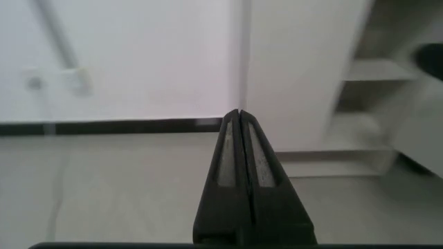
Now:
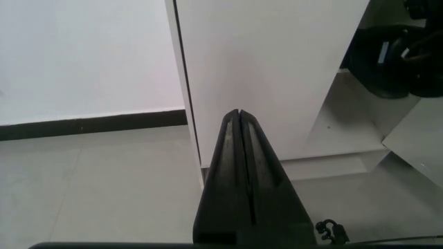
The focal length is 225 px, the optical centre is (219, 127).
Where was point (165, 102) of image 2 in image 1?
[210, 111]
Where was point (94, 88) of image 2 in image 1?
[160, 95]
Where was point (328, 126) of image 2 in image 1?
[339, 131]
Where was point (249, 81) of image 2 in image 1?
[286, 81]
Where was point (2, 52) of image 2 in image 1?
[106, 66]
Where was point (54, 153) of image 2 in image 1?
[119, 146]
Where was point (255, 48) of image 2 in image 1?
[291, 59]
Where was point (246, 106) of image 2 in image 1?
[281, 100]
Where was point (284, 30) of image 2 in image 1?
[309, 49]
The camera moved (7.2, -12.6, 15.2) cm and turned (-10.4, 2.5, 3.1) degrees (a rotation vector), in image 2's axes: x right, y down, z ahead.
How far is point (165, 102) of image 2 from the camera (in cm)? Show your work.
In image 1: (210, 111)
Lens distortion: small
Corrected for the turn = (210, 111) rotated by (10.4, -2.5, -3.1) degrees = (198, 70)
Disparity in x = 198 - 165 = 33 px
Pixels from centre = 198 - 219 = -21 px
Depth = (focal length * move right - pixels from centre * move ahead) / disparity = (225 * 7.2 - (-21) * 15.2) / 33 = (1620 - (-319.2)) / 33 = 1939.2 / 33 = 58.8 cm
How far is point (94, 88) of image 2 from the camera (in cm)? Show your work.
In image 1: (160, 95)
Lens distortion: small
Corrected for the turn = (160, 95) rotated by (10.4, -2.5, -3.1) degrees = (144, 55)
Disparity in x = 144 - 94 = 50 px
Pixels from centre = 144 - 219 = -75 px
Depth = (focal length * move right - pixels from centre * move ahead) / disparity = (225 * 7.2 - (-75) * 15.2) / 50 = (1620 - (-1140)) / 50 = 2760 / 50 = 55.2 cm
